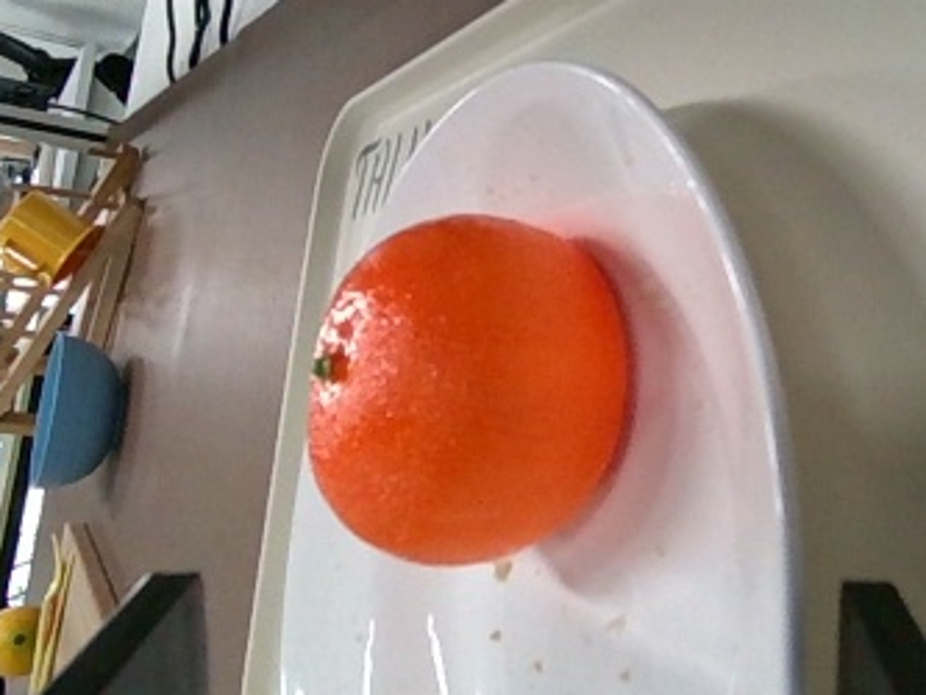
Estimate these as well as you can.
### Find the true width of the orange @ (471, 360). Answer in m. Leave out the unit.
0.064

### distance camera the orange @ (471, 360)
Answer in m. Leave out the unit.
0.204

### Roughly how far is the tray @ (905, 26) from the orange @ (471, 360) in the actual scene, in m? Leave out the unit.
0.100

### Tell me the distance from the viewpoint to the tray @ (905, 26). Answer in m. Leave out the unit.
0.190

